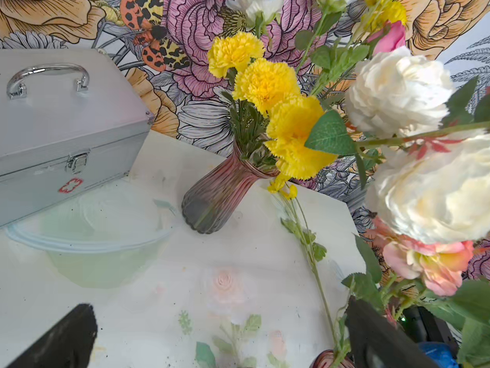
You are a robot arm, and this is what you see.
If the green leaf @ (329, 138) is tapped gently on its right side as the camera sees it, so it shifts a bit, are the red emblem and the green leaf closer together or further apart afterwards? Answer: closer together
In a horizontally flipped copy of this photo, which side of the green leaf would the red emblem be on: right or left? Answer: right
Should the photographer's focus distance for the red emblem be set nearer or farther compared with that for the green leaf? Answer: farther
